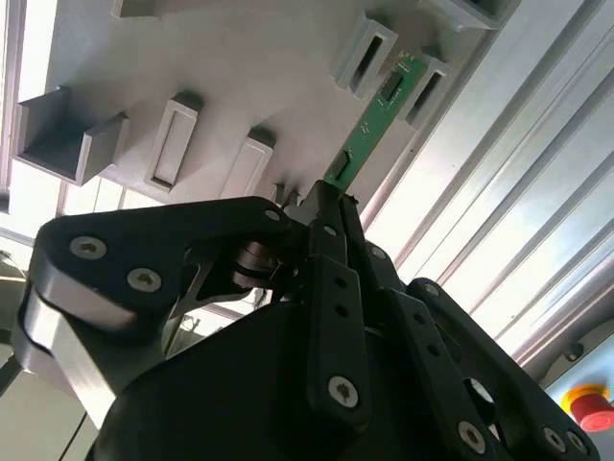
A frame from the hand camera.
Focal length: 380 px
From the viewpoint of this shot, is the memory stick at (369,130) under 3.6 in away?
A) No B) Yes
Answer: A)
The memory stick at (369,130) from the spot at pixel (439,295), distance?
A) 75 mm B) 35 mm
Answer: A)
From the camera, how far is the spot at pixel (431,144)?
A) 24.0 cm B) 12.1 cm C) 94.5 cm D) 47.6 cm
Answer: A)
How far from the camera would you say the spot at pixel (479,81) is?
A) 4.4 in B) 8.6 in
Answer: B)
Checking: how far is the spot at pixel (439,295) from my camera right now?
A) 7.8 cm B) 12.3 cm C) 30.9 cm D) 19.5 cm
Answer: B)
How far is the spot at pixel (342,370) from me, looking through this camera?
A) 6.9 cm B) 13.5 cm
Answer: A)
